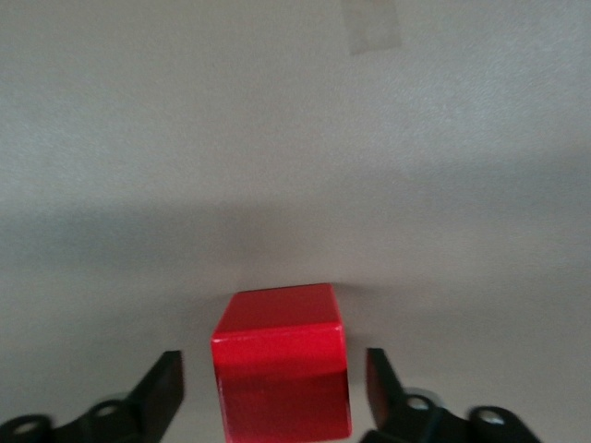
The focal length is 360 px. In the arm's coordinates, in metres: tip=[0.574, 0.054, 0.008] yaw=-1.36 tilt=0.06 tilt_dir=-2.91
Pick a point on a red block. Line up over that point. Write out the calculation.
Red block: pixel (282, 365)
Where the gripper would land: (275, 360)
Error right in the picture ≈ 0.005 m
Error up in the picture ≈ 0.016 m
Picture right, in the arm's axes = (cos(yaw), sin(yaw)) = (cos(-1.36), sin(-1.36)) = (0.209, -0.978)
Picture up, in the arm's axes = (-sin(yaw), cos(yaw)) = (0.978, 0.209)
Move = error right × picture right + error up × picture up = 0.005 × (0.209, -0.978) + 0.016 × (0.978, 0.209) = (0.017, -0.002) m
Goal = tip + move = (0.574, 0.054) + (0.017, -0.002) = (0.591, 0.052) m
Length of the move = √(0.017² + (-0.002)²) = 0.017 m
Lined up to begin with (within 0.02 m)? 0.017 < 0.02, so yes
